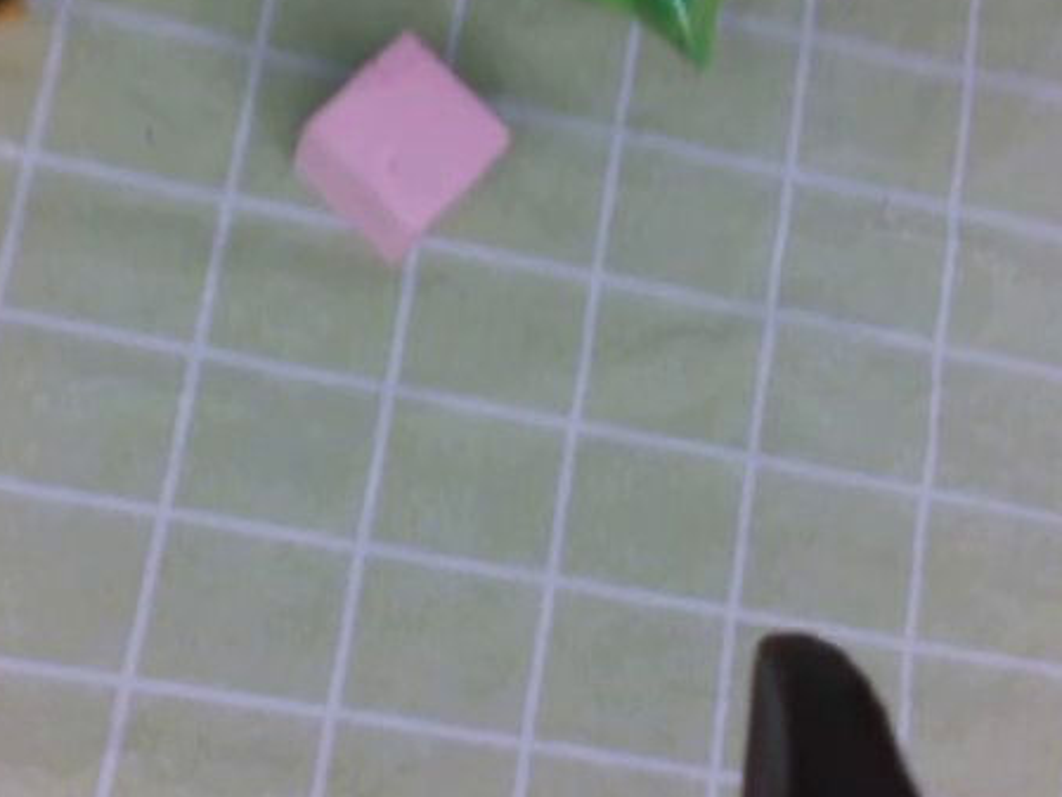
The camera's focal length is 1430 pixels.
open gripper how much for the pink cube near <405, 140>?
=> 44 mm
camera to the pink cube near <405, 140> distance pls
=> 328 mm
